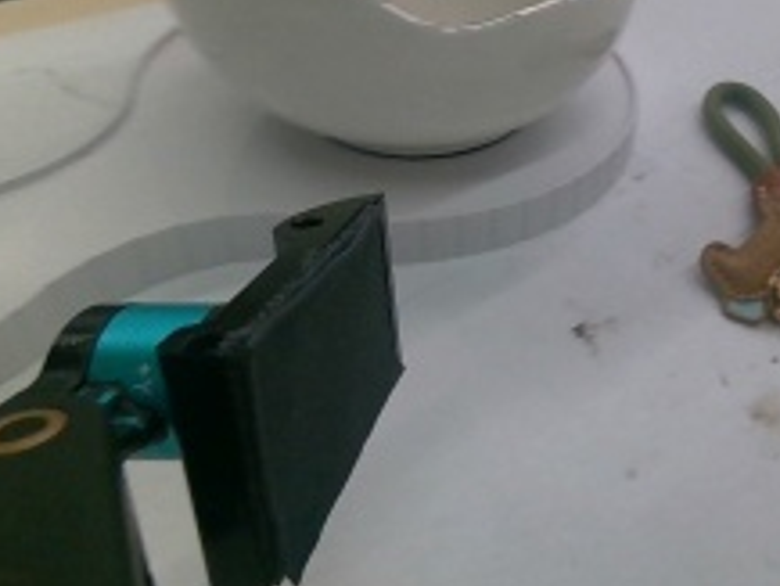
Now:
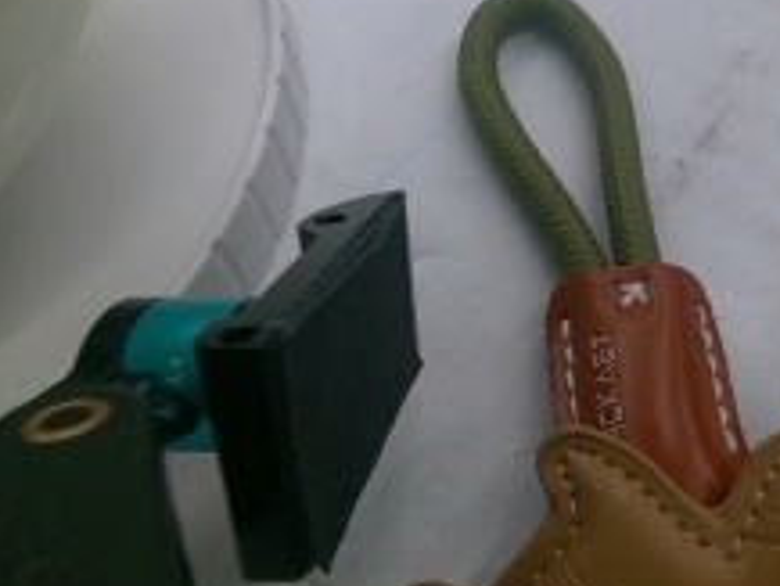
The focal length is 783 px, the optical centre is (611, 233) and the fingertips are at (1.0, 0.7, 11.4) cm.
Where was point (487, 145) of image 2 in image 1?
[716, 136]
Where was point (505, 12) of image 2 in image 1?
[723, 92]
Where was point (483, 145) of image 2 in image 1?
[713, 137]
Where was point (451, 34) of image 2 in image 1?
[695, 100]
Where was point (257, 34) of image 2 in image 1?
[625, 96]
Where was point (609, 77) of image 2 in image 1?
[771, 117]
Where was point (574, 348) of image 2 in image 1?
[767, 193]
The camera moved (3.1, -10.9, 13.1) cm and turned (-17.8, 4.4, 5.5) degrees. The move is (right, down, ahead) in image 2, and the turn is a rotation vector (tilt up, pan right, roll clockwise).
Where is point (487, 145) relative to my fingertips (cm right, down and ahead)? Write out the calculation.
Match in image 1: (716, 136)
Lens distortion: small
With the camera's turn undone = (716, 136) rotated by (17.8, -4.4, -5.5) degrees = (639, -136)
Disparity in y = -136 − 145 = -281 px
Pixels from centre = -136 − 233 = -369 px
Depth = (focal length × move down − pixels from centre × move ahead) ÷ disparity = (783 × (-10.9) − (-369) × 13.1) ÷ (-281) = (-8534.7 − (-4833.9)) ÷ (-281) = -3700.8 ÷ (-281) = 13.2 cm
Right of the camera = (x − centre x) × depth ÷ focal length = (487 − 611) × 13.2 ÷ 783 = -2.1 cm
Down from the camera = (y − centre y) × depth ÷ focal length = (145 − 233) × 13.2 ÷ 783 = -1.5 cm
Offset = (right, down, depth) − fingertips = (-2.1, -1.5, 13.2) − (1.0, 0.7, 11.4) = (-3.1, -2.2, 1.8) cm
Is that point where the fingertips would close? no
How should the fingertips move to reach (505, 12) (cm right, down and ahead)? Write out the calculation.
Match in image 1: (723, 92)
Lens distortion: small
With the camera's turn undone = (723, 92) rotated by (17.8, -4.4, -5.5) degrees = (643, -190)
Disparity in y = -190 − 12 = -202 px
Pixels from centre = -190 − 233 = -423 px
Depth = (focal length × move down − pixels from centre × move ahead) ÷ disparity = (783 × (-10.9) − (-423) × 13.1) ÷ (-202) = (-8534.7 − (-5541.3)) ÷ (-202) = -2993.4 ÷ (-202) = 14.8 cm
Right of the camera = (x − centre x) × depth ÷ focal length = (505 − 611) × 14.8 ÷ 783 = -2.0 cm
Down from the camera = (y − centre y) × depth ÷ focal length = (12 − 233) × 14.8 ÷ 783 = -4.2 cm
Offset = (right, down, depth) − fingertips = (-2.0, -4.2, 14.8) − (1.0, 0.7, 11.4) = (-3.0, -4.9, 3.4) cm
Is that point where the fingertips would close? no
